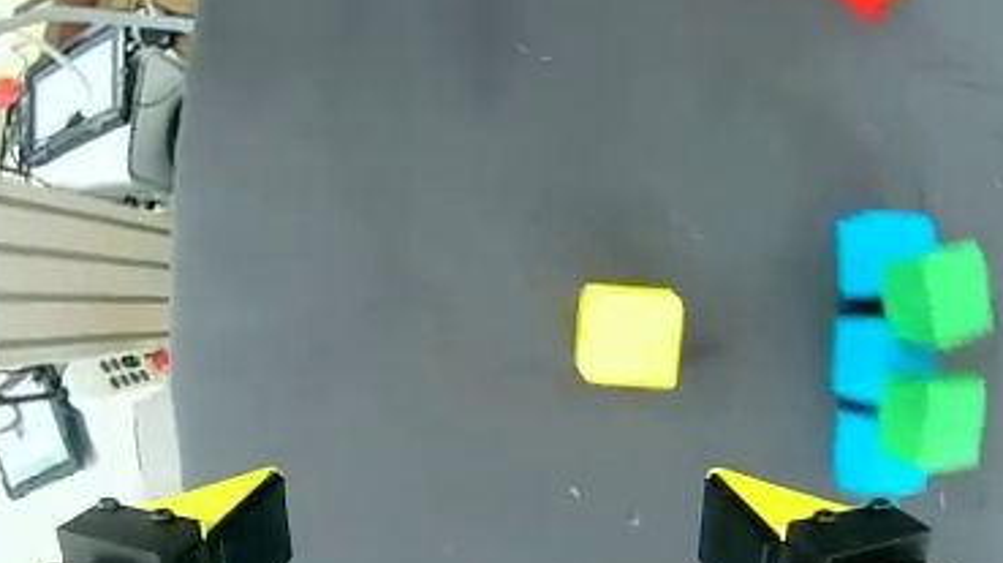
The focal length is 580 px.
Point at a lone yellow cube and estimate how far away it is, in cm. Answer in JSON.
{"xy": [631, 333], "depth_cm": 17.9}
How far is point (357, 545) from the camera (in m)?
0.211
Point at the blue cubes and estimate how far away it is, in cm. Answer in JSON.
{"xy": [876, 357], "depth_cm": 17.9}
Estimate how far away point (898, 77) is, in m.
0.207
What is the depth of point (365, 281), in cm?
21.5
